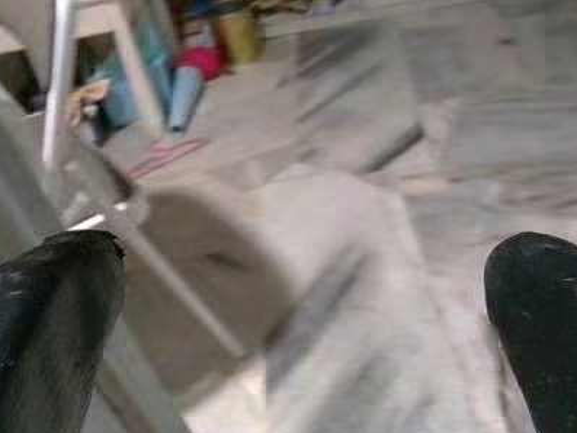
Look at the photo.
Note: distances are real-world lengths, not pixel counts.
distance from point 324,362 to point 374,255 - 251 mm.
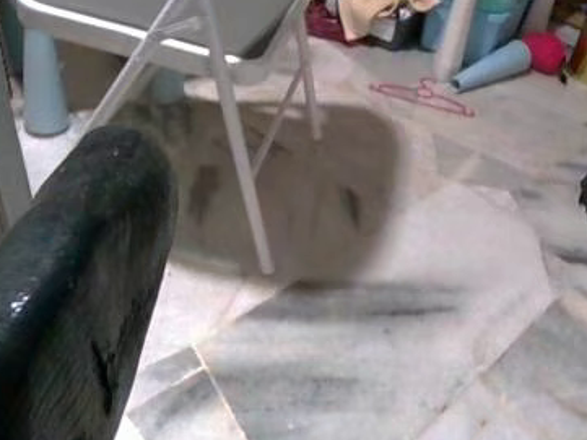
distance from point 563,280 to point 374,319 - 357 mm.
